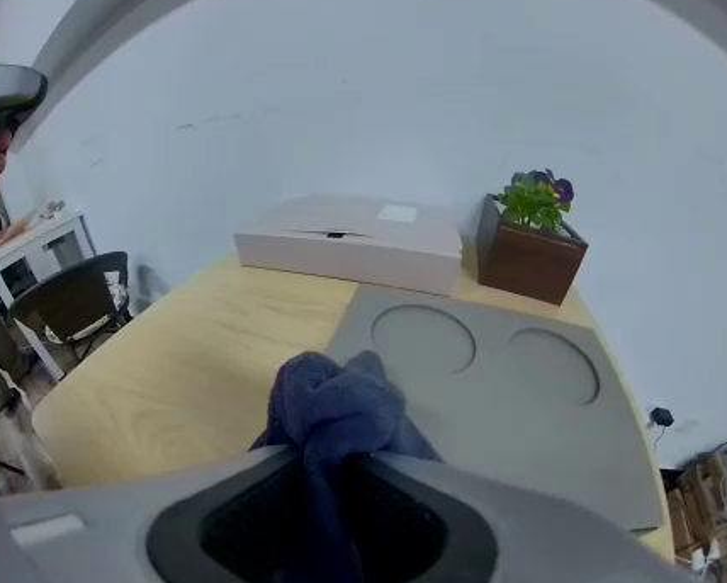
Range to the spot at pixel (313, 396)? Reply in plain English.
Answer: About 0.093 m.
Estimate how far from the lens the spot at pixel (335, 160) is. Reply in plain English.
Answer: 0.526 m.
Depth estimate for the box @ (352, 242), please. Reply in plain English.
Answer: That's 0.333 m.
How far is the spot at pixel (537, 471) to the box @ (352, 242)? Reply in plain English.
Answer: 0.296 m or so.
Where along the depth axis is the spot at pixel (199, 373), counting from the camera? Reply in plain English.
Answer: The camera is 0.210 m from the spot at pixel (199, 373).
